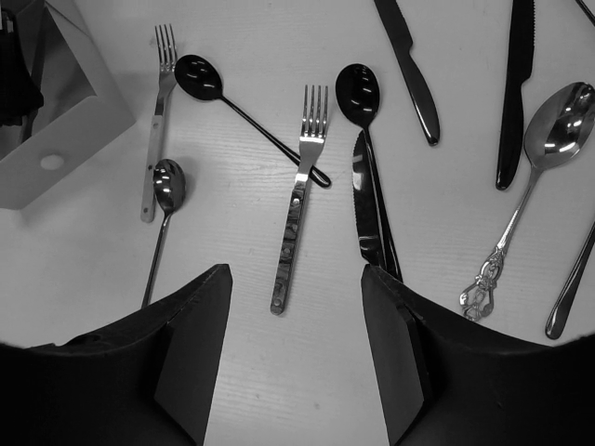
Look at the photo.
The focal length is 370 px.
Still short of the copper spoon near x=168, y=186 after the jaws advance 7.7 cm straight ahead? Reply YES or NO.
YES
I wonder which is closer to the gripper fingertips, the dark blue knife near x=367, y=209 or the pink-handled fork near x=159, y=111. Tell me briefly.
The dark blue knife sits closer.
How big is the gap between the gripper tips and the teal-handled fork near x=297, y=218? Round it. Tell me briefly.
About 18 cm from the teal-handled fork near x=297, y=218.
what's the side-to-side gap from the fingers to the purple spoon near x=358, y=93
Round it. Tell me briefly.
From here, 6 cm right.
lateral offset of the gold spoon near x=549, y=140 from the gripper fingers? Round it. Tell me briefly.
For the gold spoon near x=549, y=140: 20 cm right.
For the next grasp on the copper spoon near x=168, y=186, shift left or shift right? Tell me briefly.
Looks like left.
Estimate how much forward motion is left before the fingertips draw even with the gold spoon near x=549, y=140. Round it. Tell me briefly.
15 cm ahead.
